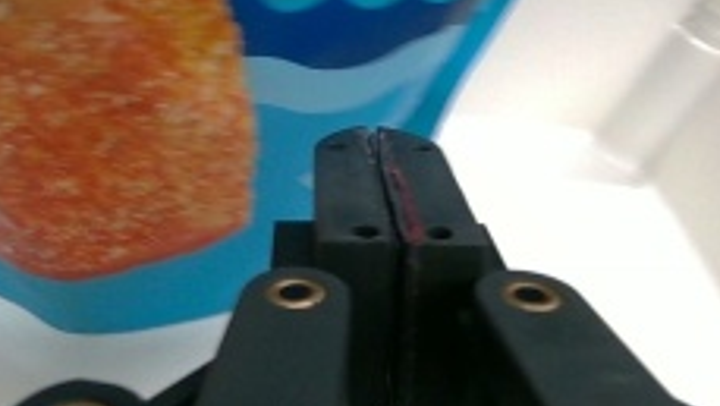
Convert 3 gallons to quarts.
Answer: 12 quarts
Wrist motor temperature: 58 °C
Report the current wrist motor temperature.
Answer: 58 °C
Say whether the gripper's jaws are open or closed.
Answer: The gripper's jaws are closed.
I need to know which is nearer the camera, pixel (177, 158) or pixel (404, 303).
Answer: Pixel (404, 303)
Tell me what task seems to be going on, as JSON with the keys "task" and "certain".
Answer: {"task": "possibly moving the gripper near a blue package to pick it up", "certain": false}
Of the blue snack pouch seen at (29, 7) and pixel (55, 162), which one is farther from the camera?
Answer: Pixel (55, 162)
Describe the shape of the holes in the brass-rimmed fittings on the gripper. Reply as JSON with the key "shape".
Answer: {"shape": "round"}
